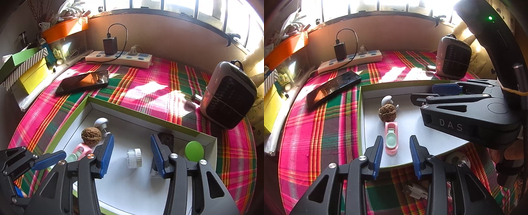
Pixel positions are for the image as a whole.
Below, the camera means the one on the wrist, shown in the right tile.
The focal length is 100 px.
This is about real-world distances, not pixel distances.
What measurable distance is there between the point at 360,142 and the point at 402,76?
0.702ft

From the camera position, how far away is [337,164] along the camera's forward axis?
0.066 metres

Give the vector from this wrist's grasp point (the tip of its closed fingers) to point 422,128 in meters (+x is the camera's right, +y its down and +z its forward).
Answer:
(0.045, -0.007, 0.036)

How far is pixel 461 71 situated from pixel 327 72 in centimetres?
46.7

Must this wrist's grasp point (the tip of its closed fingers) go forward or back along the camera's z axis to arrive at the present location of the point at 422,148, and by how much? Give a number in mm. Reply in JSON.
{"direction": "back", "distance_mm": 40}

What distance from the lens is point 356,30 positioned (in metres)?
0.334

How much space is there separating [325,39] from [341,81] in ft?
1.139

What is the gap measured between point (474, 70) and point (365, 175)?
83.8 cm

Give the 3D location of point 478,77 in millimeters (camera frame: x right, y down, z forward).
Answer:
(394, -166, 349)

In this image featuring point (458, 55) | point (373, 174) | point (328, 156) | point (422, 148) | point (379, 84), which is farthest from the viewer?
point (458, 55)

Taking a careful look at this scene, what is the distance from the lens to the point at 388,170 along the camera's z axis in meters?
0.117

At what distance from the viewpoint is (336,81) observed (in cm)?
23.6

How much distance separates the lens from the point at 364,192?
0.158 feet

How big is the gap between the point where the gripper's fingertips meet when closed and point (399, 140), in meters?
0.024

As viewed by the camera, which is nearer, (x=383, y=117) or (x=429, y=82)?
(x=383, y=117)

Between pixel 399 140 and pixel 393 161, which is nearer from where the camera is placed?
pixel 393 161

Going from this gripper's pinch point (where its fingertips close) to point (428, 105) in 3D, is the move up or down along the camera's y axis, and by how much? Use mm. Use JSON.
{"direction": "up", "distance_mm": 41}

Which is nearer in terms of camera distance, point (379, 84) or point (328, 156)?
point (328, 156)

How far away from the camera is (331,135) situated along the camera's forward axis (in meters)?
0.150

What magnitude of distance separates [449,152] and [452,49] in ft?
0.862

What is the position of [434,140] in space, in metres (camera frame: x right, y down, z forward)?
(0.063, 0.046, 0.153)

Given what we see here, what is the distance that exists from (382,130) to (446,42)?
0.901 ft

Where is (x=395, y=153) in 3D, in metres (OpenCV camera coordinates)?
(-0.001, 0.058, 0.136)

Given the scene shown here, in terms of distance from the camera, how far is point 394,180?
0.115 m

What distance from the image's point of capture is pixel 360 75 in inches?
10.65

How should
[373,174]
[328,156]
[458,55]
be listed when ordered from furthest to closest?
[458,55], [328,156], [373,174]

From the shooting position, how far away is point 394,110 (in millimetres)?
164
